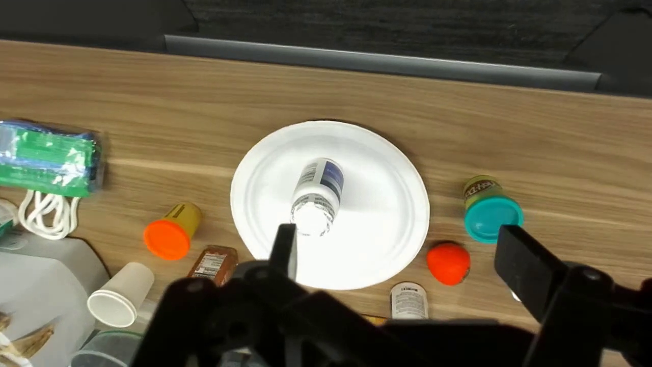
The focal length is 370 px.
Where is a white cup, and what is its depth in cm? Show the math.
Location: (125, 293)
Edges: (110, 279), (137, 312)
Size in the image = √((137 − 110)² + (312 − 279)²) = 43 px
True size ≈ 5.5 cm
Depth = focal length × true size ÷ size in the image = 370 × 5.5 ÷ 43 = 47.3 cm
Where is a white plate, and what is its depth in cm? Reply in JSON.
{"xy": [379, 214], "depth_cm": 42.1}
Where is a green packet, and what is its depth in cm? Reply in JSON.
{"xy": [48, 158], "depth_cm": 40.2}
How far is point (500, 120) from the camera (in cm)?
35.1
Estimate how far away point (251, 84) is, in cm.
36.6
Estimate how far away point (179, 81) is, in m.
0.374
